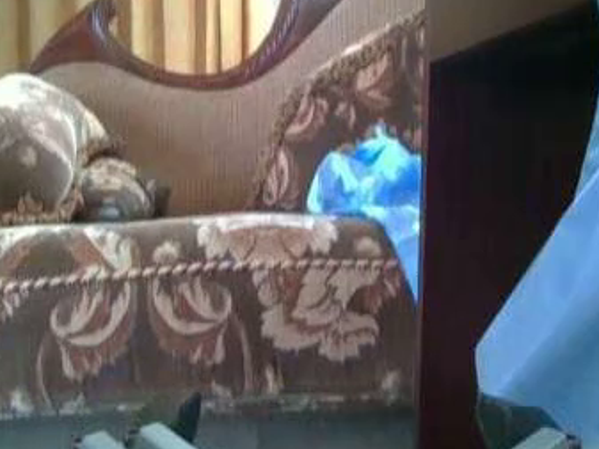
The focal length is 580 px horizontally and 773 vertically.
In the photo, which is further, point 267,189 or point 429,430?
point 267,189

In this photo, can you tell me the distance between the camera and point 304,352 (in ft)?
2.989

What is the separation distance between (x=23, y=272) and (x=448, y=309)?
0.672 m

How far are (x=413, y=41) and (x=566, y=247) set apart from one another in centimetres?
142.1

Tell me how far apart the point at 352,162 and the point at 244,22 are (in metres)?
1.253

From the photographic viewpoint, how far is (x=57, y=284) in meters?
0.911

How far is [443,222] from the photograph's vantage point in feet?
1.980

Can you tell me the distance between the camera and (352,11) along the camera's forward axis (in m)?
1.864

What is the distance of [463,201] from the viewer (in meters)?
0.598

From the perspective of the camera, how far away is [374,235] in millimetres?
970

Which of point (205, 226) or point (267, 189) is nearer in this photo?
point (205, 226)

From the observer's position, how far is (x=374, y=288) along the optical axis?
0.925 metres

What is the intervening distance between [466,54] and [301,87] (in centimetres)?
108.6

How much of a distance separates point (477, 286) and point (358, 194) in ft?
2.240

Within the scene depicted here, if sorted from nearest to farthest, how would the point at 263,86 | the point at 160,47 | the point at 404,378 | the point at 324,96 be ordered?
the point at 404,378, the point at 324,96, the point at 263,86, the point at 160,47

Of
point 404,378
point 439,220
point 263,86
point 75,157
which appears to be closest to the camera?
point 439,220

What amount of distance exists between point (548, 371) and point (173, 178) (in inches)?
62.24

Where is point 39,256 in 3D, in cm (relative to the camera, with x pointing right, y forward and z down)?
(-41.9, 93.3, 3.9)

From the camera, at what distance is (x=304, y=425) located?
3.300 ft

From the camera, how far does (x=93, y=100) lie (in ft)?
5.861

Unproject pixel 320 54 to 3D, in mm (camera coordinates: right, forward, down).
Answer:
(69, 1834, -407)

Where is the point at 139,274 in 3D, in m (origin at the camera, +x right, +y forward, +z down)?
(-0.253, 0.917, 0.059)

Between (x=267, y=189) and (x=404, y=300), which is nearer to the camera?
(x=404, y=300)
